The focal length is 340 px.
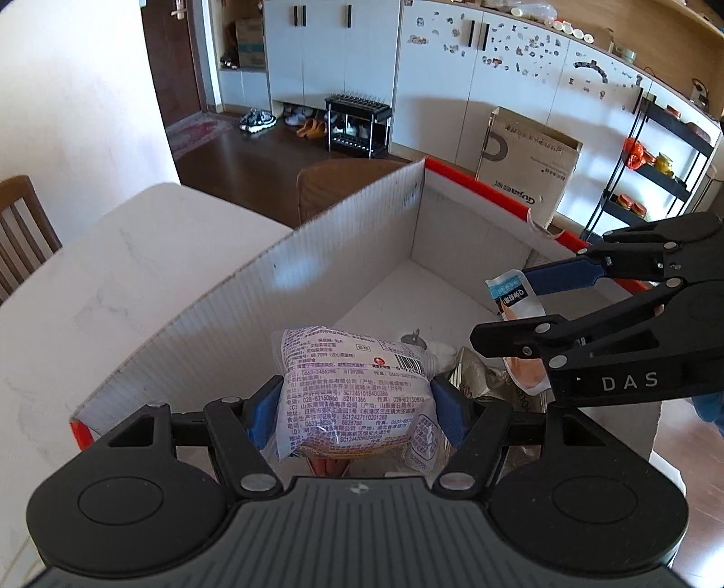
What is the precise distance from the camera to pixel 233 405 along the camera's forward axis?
101 mm

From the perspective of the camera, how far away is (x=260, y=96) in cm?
216.8

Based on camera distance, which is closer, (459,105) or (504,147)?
(504,147)

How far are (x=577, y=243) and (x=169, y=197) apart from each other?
0.457 metres

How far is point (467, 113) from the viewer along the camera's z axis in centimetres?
149.5

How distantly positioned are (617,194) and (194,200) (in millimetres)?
1728

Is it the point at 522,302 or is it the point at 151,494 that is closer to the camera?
the point at 151,494

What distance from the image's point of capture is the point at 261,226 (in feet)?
1.157

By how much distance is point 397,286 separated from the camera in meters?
0.301

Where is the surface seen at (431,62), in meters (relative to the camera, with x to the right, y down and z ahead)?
(0.369, -1.224, 1.391)

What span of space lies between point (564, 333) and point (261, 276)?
0.149m

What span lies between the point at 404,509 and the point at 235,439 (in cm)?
4.5

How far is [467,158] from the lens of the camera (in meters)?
1.671

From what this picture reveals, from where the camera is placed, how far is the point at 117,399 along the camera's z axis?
0.427 feet

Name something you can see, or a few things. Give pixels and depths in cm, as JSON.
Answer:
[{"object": "white corrugated box", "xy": [280, 272], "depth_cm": 19.0}, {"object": "pink printed snack packet", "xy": [358, 389], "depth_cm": 11.9}, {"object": "table", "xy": [112, 272], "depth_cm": 30.6}]

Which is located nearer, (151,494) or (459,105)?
(151,494)

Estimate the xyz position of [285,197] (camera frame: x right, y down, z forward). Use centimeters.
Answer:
(-37.8, -54.5, 167.5)

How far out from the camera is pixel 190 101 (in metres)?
2.306
